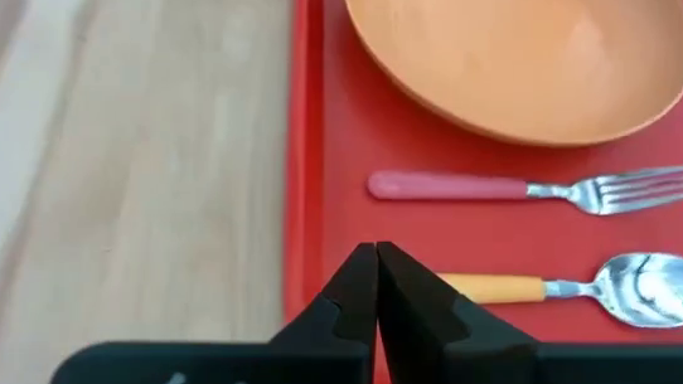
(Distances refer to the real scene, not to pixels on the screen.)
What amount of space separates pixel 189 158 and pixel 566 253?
0.229 m

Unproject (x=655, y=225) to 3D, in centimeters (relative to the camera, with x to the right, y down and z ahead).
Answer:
(19.3, 2.1, 25.1)

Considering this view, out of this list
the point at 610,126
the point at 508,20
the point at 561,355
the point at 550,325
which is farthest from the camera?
the point at 508,20

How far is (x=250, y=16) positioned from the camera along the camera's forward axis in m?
0.290

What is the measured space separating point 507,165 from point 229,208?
172 millimetres

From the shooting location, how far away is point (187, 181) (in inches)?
9.26

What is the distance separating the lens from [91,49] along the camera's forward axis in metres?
0.265

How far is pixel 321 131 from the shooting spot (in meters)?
0.253

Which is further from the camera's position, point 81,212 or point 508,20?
point 508,20

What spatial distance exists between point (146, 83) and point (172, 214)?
0.309 ft

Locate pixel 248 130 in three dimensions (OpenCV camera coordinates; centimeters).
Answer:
(-5.8, -3.9, 25.3)

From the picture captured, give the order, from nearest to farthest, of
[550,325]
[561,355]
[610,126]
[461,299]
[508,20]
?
[561,355] → [461,299] → [550,325] → [610,126] → [508,20]

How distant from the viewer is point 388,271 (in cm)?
8.6

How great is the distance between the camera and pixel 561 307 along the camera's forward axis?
0.224 meters

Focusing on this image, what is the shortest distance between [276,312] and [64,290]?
109 mm

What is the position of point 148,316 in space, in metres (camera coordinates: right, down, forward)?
(-0.098, 0.063, 0.203)

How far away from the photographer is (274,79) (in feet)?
0.887

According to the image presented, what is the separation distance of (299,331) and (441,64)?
0.836ft

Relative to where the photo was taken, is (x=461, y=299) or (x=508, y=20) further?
(x=508, y=20)

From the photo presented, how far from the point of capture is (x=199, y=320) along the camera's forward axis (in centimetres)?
20.5

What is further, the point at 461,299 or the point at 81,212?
the point at 81,212

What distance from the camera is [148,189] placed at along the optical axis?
23.1cm

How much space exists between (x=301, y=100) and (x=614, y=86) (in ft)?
0.690
